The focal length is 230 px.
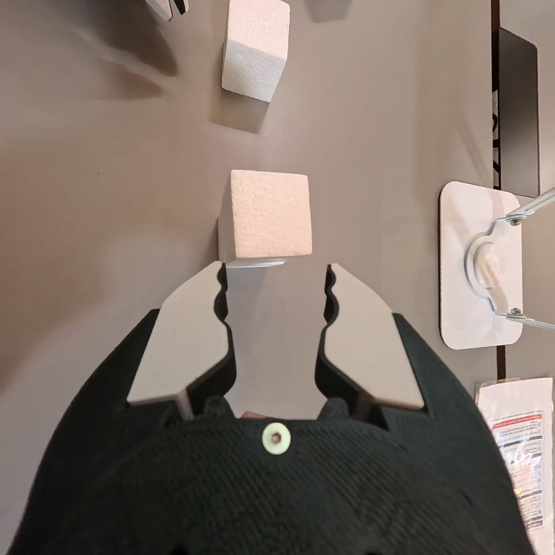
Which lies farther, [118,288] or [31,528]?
[118,288]

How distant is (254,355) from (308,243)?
0.452 feet

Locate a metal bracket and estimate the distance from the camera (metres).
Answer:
[480,264], 0.315 metres

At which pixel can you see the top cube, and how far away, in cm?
[270, 217], 13.2 cm

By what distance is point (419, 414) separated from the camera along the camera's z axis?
0.195 feet

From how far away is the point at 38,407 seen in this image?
0.577 feet

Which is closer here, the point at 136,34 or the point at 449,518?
the point at 449,518

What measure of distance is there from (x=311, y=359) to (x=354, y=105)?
0.295 meters

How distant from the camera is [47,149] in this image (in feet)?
0.593

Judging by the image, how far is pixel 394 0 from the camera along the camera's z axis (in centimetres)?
29.3

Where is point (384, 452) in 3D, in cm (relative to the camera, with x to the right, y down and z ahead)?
(2.2, 3.7, 4.9)

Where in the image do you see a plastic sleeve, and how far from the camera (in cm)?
(516, 444), 34.8 cm

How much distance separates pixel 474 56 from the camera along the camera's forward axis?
0.338 m

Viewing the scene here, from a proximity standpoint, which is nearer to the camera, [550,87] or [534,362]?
[534,362]

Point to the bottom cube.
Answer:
[240,262]

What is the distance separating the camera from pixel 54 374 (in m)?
0.179

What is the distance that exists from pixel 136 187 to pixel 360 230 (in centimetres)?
23.0

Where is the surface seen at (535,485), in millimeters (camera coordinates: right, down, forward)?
(400, 322, 360)

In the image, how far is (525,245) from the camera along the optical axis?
0.368 m

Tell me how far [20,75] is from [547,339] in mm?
712

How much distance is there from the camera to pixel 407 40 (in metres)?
0.299
